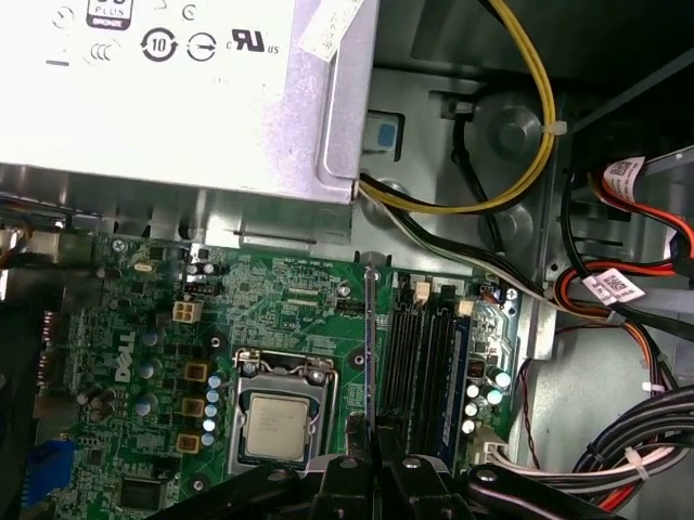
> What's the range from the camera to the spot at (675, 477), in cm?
About 24.2cm
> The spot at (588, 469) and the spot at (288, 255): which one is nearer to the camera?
The spot at (588, 469)
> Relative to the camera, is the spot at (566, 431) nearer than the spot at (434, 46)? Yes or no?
No
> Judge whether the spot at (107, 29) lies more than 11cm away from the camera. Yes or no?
No
